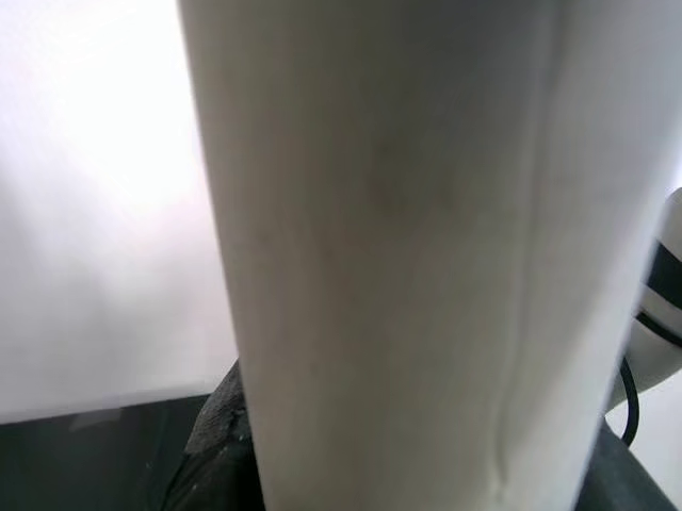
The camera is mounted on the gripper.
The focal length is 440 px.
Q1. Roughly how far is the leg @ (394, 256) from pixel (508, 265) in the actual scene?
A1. 0.8 in

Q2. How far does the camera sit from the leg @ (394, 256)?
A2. 3.1 in

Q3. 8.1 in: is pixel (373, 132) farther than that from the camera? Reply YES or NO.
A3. NO

